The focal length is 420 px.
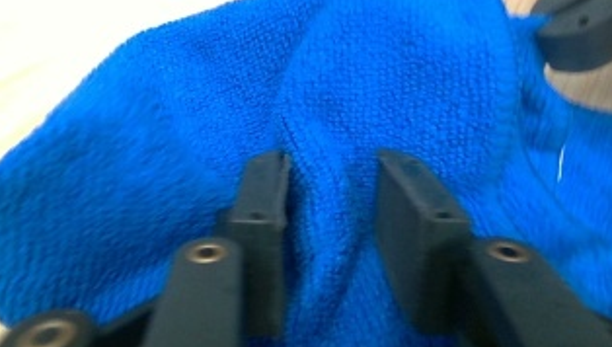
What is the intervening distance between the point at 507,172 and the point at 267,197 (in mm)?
60

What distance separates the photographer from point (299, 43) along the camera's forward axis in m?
0.109

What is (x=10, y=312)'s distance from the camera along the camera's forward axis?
0.272 ft

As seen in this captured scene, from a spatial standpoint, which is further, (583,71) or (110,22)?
(110,22)

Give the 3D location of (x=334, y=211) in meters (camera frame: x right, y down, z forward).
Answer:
(0.006, 0.008, 0.093)

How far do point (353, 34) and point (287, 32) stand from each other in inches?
0.69

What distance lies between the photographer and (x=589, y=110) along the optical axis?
5.68 inches

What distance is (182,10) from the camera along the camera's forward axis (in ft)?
0.558

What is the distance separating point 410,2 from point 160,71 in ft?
0.216

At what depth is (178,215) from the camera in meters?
0.093

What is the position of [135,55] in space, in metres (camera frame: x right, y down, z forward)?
(-0.044, -0.030, 0.106)

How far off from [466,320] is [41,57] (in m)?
0.164

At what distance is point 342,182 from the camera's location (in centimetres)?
9.6

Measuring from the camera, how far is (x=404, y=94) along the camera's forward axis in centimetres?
10.1

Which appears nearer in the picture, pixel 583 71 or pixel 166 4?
pixel 583 71

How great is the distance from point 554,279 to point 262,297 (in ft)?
0.148

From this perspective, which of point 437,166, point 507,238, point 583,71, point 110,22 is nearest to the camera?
point 507,238

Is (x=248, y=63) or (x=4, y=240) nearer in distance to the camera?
(x=4, y=240)

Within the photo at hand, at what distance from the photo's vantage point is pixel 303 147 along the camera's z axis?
0.099 m

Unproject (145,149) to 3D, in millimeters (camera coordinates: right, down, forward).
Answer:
(-37, -6, 96)

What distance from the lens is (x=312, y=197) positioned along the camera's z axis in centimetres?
9.4

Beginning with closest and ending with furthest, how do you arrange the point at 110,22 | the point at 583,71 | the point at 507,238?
the point at 507,238, the point at 583,71, the point at 110,22

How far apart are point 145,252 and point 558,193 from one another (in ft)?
0.350
